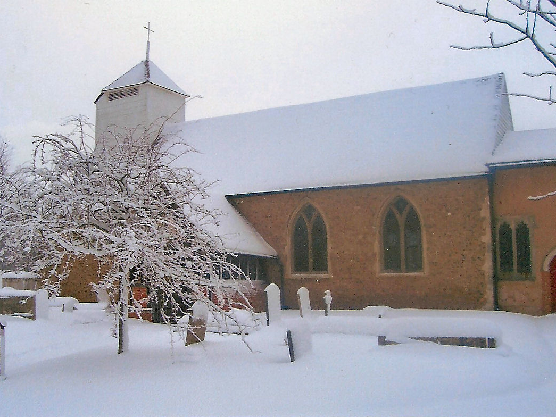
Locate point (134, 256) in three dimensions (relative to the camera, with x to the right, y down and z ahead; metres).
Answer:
(-1.97, 0.65, 7.39)

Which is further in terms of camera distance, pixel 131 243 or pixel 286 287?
pixel 286 287

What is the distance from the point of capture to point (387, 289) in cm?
1568

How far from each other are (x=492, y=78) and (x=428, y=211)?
17.4 feet

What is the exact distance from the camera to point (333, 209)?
16.6 meters

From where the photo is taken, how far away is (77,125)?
8.34 meters

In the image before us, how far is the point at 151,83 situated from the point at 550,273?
15482 millimetres

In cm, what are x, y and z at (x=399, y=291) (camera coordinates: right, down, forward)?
(347, 236, 1551)

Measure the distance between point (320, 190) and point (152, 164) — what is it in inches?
349

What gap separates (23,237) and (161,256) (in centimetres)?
193

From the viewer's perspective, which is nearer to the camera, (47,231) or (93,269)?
(47,231)

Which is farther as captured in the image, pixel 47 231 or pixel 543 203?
pixel 543 203

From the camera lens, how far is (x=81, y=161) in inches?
319

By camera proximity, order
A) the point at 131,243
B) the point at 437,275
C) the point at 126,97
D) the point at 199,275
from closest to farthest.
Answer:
the point at 131,243 < the point at 199,275 < the point at 437,275 < the point at 126,97

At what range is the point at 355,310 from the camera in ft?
51.7

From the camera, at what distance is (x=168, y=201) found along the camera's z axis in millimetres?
8206

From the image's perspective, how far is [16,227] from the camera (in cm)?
758

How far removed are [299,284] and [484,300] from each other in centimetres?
535

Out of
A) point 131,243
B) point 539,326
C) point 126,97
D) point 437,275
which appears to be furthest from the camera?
point 126,97

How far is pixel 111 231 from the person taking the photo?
8.04 metres

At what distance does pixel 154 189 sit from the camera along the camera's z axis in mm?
8465

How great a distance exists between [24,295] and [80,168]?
7.56 m

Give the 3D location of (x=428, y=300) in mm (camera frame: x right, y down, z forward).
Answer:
(4173, 2560, 15109)
